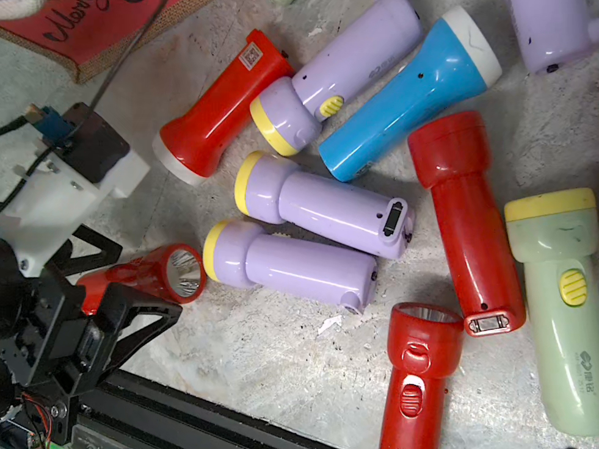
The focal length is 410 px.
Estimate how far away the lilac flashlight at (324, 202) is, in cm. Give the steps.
Actual span ≈ 3.5 cm
Edges: (316, 232), (332, 179)
Apparent span = √((332 − 316)² + (232 − 179)²) = 55 px
Distance = focal length × actual span ÷ apparent span = 410 × 3.5 ÷ 55 = 26.1 cm
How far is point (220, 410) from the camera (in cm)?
34.2
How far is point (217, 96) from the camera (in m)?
0.303
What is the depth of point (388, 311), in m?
0.291
